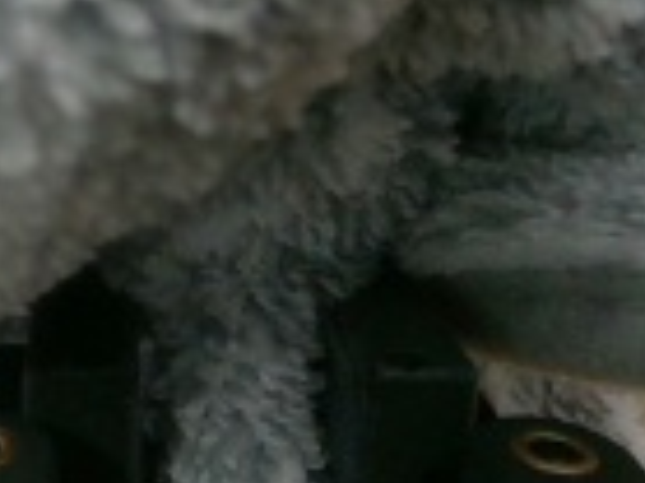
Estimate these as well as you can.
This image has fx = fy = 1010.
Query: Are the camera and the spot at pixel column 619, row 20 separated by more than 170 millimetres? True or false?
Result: False
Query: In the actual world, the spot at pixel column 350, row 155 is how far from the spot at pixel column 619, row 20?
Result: I get 2.2 centimetres.
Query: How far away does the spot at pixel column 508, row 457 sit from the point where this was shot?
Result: It's roughly 7.7 centimetres from the lens.
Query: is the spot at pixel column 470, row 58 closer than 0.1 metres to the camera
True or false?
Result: True
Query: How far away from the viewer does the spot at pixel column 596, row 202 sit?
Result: It's about 8.9 centimetres away.
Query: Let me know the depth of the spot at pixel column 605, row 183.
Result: About 8.9 centimetres.
